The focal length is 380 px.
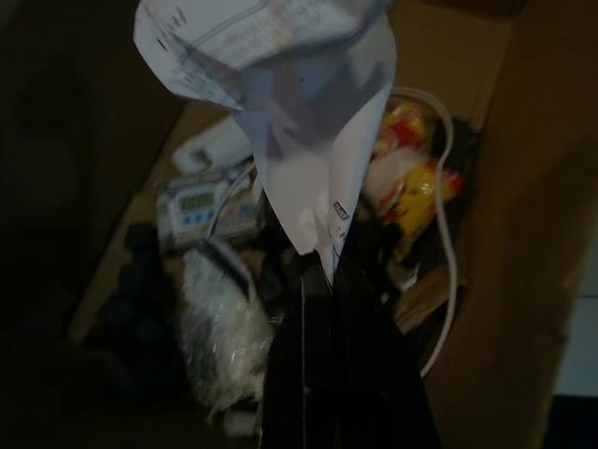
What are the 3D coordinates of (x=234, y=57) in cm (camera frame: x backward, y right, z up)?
(-7.3, -1.3, 3.2)

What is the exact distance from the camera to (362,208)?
31.1 centimetres

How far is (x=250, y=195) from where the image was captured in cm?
33.2

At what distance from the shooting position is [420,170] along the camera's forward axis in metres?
0.289

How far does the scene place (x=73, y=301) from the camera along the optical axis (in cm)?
32.4

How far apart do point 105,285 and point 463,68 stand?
0.389 meters

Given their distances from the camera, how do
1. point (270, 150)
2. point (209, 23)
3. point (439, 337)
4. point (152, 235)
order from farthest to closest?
point (152, 235)
point (439, 337)
point (270, 150)
point (209, 23)

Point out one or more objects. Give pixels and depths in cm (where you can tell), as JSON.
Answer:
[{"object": "white cable", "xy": [448, 243]}, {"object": "yellow snack wrapper", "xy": [416, 182], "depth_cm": 28.8}, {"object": "white paper receipt", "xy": [281, 84]}, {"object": "clear plastic bag", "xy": [220, 327]}, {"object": "small digital timer", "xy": [198, 207], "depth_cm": 32.4}]

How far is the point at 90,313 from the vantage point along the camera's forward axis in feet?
1.073

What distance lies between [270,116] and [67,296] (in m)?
0.302

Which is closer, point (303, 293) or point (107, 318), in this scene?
point (303, 293)

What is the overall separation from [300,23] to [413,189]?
23.6 centimetres

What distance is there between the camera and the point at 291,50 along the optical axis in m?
0.072

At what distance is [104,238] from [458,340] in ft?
0.974

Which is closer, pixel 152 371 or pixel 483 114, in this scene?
pixel 152 371

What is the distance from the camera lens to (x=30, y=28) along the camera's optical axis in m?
0.214

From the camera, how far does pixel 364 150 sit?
0.092m

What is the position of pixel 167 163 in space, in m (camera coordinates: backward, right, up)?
(-0.366, -0.132, 0.056)
